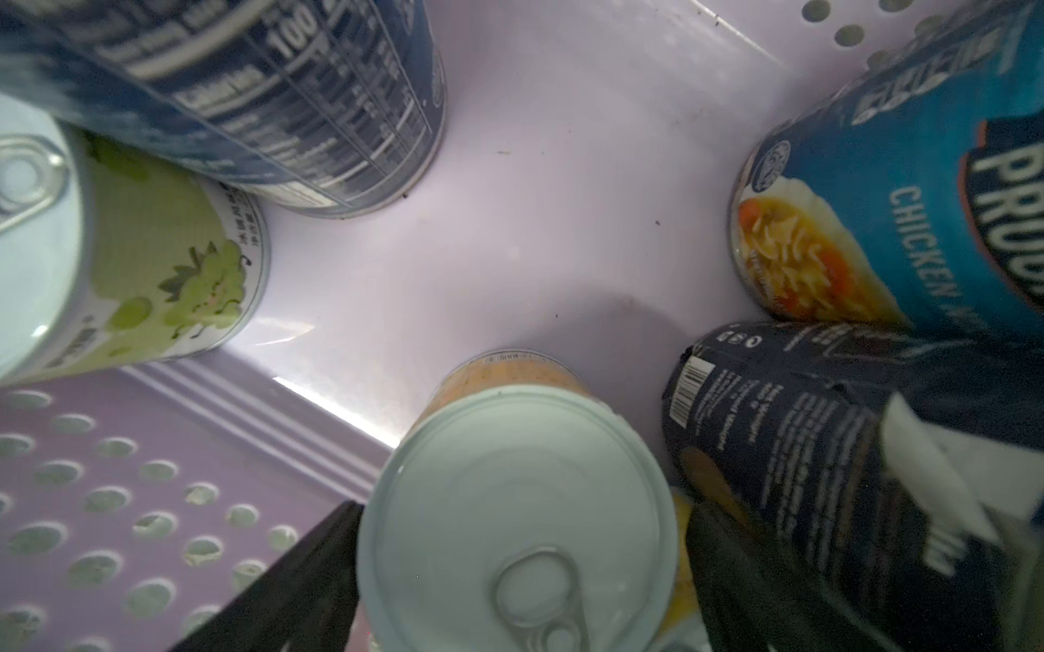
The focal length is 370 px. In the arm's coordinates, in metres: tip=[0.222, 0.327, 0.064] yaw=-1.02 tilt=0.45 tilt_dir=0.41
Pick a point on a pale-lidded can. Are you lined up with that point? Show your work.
Pale-lidded can: pixel (517, 507)
Where the gripper would land: (526, 526)
Error right in the image ≈ -0.003 m
Error up in the image ≈ 0.012 m
Image right, in the arm's axes = (cos(yaw), sin(yaw)) = (cos(-1.02), sin(-1.02)) = (0.523, -0.852)
Image up, in the arm's axes = (-sin(yaw), cos(yaw)) = (0.852, 0.523)
Move = error right × image right + error up × image up = -0.003 × (0.523, -0.852) + 0.012 × (0.852, 0.523) = (0.009, 0.009) m
New position = tip + move = (0.222, 0.327) + (0.009, 0.009) = (0.231, 0.336) m
Length of the move = √(0.009² + 0.009²) = 0.013 m
Lined up (within 0.02 m)? 0.013 < 0.02, so yes
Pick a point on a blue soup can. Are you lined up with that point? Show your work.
Blue soup can: pixel (875, 225)
Where the gripper would land: (526, 526)
Error right in the image ≈ 0.079 m
Error up in the image ≈ 0.071 m
Image right, in the arm's axes = (cos(yaw), sin(yaw)) = (cos(-1.02), sin(-1.02)) = (0.523, -0.852)
Image up, in the arm's axes = (-sin(yaw), cos(yaw)) = (0.852, 0.523)
Move = error right × image right + error up × image up = 0.079 × (0.523, -0.852) + 0.071 × (0.852, 0.523) = (0.102, -0.030) m
New position = tip + move = (0.222, 0.327) + (0.102, -0.030) = (0.324, 0.297) m
Length of the move = √(0.102² + (-0.030)²) = 0.106 m
Lined up (within 0.02 m)? 0.106 ≥ 0.02, so no
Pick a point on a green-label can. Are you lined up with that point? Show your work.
Green-label can: pixel (157, 282)
Where the gripper would land: (526, 526)
Error right in the image ≈ -0.093 m
Error up in the image ≈ 0.057 m
Image right, in the arm's axes = (cos(yaw), sin(yaw)) = (cos(-1.02), sin(-1.02)) = (0.523, -0.852)
Image up, in the arm's axes = (-sin(yaw), cos(yaw)) = (0.852, 0.523)
Move = error right × image right + error up × image up = -0.093 × (0.523, -0.852) + 0.057 × (0.852, 0.523) = (0.000, 0.109) m
New position = tip + move = (0.222, 0.327) + (0.000, 0.109) = (0.222, 0.436) m
Length of the move = √(0.000² + 0.109²) = 0.109 m
Lined up (within 0.02 m)? 0.109 ≥ 0.02, so no
